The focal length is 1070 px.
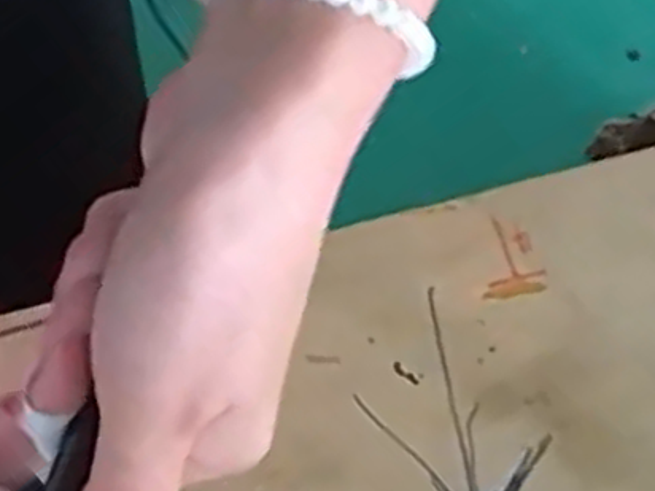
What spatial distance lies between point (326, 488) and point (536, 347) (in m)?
0.100

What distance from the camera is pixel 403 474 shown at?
0.408 m

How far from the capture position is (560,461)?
413mm

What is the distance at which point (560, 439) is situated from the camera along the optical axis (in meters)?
0.416

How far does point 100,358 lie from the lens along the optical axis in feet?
0.774

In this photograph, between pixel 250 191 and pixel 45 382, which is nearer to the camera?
pixel 250 191

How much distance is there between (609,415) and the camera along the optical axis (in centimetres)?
42.1

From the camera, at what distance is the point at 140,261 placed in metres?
0.231

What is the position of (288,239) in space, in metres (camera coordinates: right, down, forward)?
(-0.009, -0.001, 0.233)

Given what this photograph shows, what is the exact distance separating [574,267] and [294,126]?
24.3cm

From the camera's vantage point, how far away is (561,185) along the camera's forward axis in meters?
0.453

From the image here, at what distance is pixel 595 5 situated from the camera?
137.8 centimetres

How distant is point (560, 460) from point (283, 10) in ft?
0.805

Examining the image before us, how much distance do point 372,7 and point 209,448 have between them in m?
0.109

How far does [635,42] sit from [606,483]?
3.388 feet

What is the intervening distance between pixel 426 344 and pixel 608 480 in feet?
0.274

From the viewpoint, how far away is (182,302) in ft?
0.729

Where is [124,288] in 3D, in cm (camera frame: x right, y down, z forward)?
(-4.5, 0.9, 23.4)

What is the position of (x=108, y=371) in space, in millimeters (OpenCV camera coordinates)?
(-49, 28, 234)
